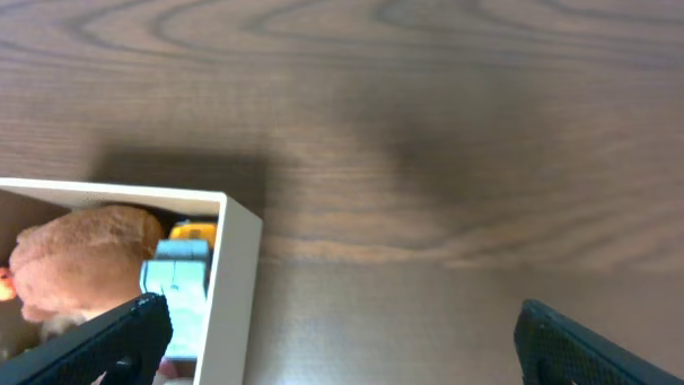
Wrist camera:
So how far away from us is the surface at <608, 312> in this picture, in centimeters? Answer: Maybe 30.1 cm.
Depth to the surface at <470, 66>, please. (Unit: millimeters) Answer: 360 mm or so.
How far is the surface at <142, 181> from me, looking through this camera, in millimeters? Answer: It's about 341 mm away.
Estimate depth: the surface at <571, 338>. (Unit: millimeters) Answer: The depth is 73 mm.
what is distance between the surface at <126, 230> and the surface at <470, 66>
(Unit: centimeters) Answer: About 33.3 cm, straight-line.
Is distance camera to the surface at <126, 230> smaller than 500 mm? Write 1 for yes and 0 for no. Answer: 1
